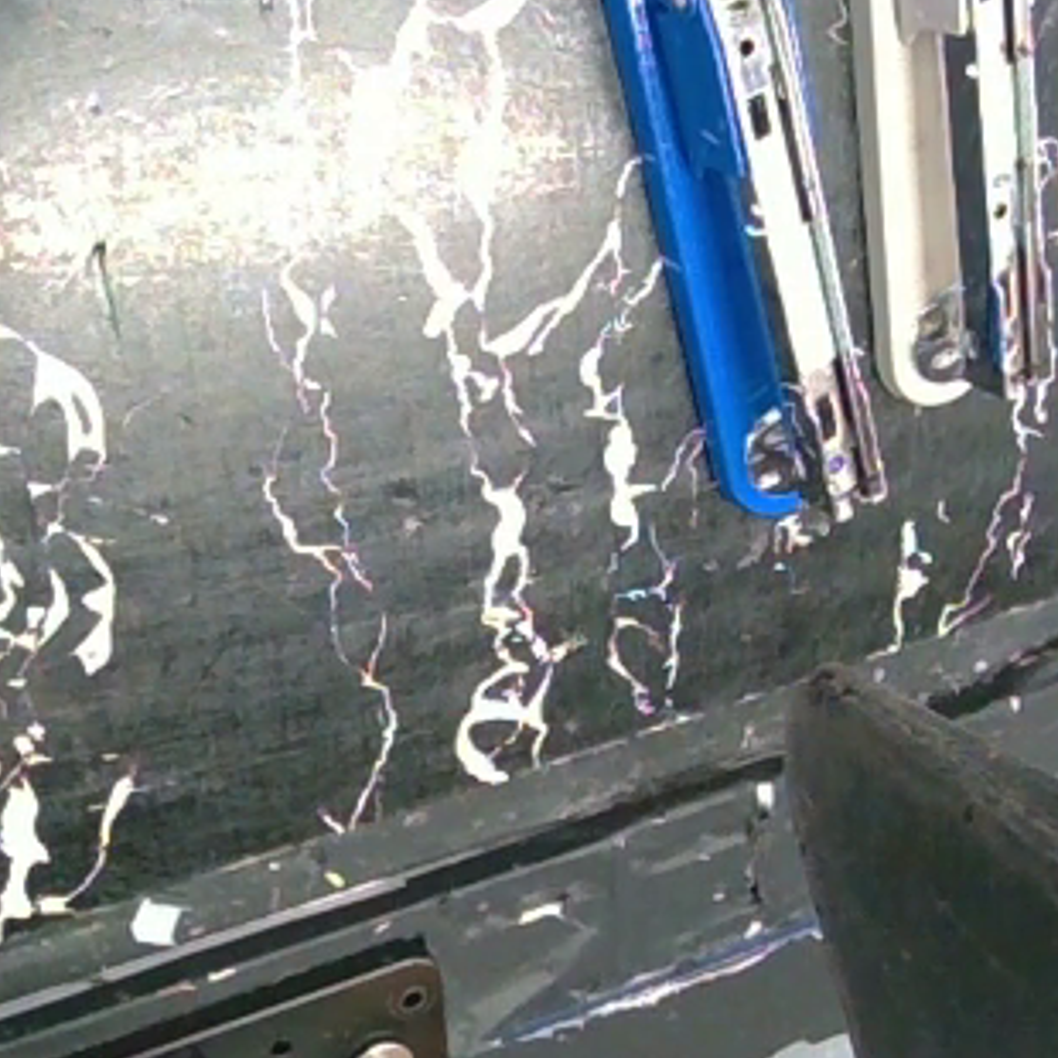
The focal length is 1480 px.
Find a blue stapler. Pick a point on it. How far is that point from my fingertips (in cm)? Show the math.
Where the fingertips would meet: pixel (341, 688), depth ~ 14.9 cm
Blue stapler: pixel (708, 63), depth ~ 30.9 cm
Forward = object depth - fingertip depth = 30.9 - 14.9 = 16.0 cm
Right of the fingertips ~ 7.4 cm
Down from the fingertips ~ -11.2 cm
Straight-line distance = sqrt(forward**2 + right**2 + down**2) = sqrt(16.0**2 + 7.4**2 + (-11.2)**2) = 20.9 cm
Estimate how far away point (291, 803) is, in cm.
38.3
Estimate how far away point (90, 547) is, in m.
0.331
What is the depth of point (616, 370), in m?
0.364
